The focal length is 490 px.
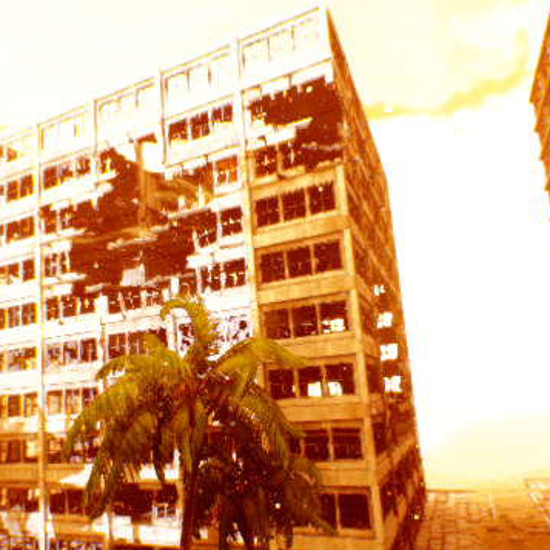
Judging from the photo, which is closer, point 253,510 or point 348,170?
point 253,510

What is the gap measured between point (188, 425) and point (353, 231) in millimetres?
17109

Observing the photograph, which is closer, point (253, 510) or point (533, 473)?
point (253, 510)

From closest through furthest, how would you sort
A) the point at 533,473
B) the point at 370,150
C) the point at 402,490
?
the point at 402,490 → the point at 370,150 → the point at 533,473

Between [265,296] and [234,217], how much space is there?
23.9 ft

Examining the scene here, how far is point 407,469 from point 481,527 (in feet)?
20.3

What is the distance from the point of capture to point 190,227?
3130 cm

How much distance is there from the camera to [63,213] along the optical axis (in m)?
34.5

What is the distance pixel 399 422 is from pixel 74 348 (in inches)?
1000

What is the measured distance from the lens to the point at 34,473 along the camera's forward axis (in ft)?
92.1

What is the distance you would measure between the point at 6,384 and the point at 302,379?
91.3 ft

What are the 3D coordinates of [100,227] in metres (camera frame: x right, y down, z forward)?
(-13.72, -3.68, 37.62)

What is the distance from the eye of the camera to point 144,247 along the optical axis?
32845mm

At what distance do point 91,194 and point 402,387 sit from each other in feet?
89.9

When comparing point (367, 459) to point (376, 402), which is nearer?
point (367, 459)

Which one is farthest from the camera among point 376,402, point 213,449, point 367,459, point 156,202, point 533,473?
point 533,473

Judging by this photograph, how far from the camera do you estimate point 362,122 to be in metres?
36.8

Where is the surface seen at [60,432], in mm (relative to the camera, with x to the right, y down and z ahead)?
(-13332, 9714, 28175)

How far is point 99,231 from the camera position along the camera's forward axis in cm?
3850

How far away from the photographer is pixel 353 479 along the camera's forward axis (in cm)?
2222

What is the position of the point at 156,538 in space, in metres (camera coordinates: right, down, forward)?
(-6.44, 14.26, 24.60)

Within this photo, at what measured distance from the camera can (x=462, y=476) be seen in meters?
62.3

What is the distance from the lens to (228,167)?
1220 inches
